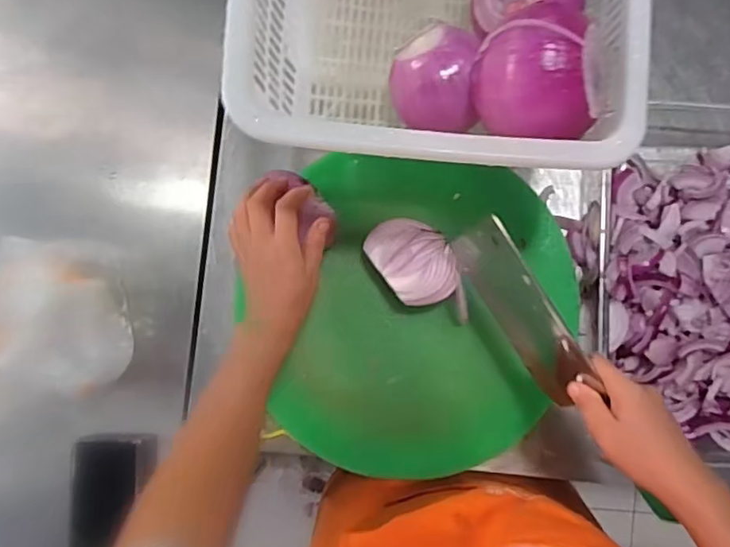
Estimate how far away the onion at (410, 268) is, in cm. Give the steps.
Opposite edges: (385, 221), (445, 300)
Physical span ≈ 10.7 cm
Span in the image = √((445 − 385)² + (300 − 221)²) = 99 px
Focal length ≈ 560 px
Distance from the camera = focal length × physical span ÷ span in the image = 560 × 10.7 ÷ 99 = 60.5 cm
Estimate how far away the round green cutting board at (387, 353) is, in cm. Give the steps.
Opposite edges: (417, 159), (417, 478)
Physical span ≈ 36.0 cm
Span in the image = 478 − 159 = 319 px
Distance from the camera = focal length × physical span ÷ span in the image = 560 × 36.0 ÷ 319 = 63.2 cm
